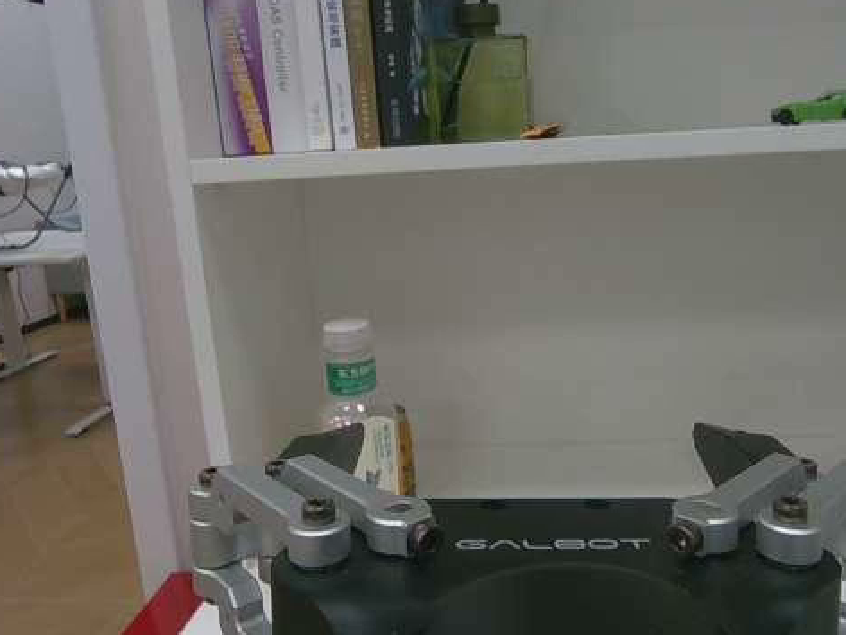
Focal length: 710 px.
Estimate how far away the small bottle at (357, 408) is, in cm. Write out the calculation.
Real size ≈ 6.1 cm
Endpoints: (322, 411), (395, 405)
Size in the image = √((395 − 322)² + (411 − 405)²) = 73 px
Distance from the camera = focal length × real size / size in the image = 710 × 6.1 / 73 = 59.3 cm
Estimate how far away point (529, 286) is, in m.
0.776
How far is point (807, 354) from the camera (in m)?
0.769
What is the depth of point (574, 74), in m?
0.729
